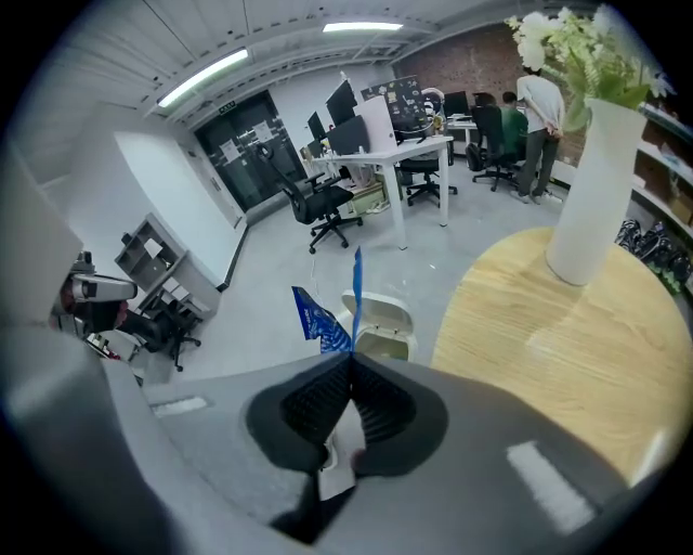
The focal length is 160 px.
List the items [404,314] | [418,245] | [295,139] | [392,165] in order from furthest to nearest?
[295,139] → [418,245] → [392,165] → [404,314]

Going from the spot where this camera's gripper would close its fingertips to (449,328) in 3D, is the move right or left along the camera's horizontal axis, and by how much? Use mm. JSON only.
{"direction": "right", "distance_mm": 123}

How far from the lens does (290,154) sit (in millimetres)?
3246

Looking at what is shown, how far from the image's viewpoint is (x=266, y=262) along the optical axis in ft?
6.275

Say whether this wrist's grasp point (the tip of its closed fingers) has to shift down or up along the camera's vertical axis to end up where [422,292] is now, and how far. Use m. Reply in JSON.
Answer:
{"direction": "down", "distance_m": 0.087}

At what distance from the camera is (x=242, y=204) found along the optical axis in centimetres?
347.2

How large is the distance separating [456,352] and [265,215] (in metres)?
4.244

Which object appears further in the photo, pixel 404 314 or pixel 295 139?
pixel 295 139

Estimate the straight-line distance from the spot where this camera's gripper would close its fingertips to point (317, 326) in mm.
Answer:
32

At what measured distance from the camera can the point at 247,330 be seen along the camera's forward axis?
1228 millimetres

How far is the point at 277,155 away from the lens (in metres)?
3.168

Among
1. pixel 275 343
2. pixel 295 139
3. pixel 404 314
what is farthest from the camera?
pixel 295 139

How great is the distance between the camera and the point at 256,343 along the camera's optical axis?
43.74 inches

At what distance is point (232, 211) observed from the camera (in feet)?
9.832

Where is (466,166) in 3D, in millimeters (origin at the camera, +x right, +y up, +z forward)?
(2085, 1878, 2278)

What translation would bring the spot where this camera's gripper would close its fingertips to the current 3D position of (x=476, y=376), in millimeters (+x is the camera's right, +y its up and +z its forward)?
(134, -54, 15)

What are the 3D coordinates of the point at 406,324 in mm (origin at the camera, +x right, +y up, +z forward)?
(140, -136, 383)

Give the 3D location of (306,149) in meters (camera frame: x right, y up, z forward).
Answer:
(-0.720, 1.998, 2.274)

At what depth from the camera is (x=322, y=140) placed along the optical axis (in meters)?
1.824

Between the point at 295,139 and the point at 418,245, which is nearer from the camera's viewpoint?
the point at 418,245

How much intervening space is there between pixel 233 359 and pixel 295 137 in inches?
168.24

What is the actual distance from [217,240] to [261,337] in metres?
1.895

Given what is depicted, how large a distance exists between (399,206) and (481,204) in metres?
1.173

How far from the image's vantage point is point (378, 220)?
176.0 centimetres

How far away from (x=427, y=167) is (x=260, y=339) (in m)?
2.165

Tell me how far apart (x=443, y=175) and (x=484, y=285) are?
1.251m

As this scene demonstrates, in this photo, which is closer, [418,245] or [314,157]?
[418,245]
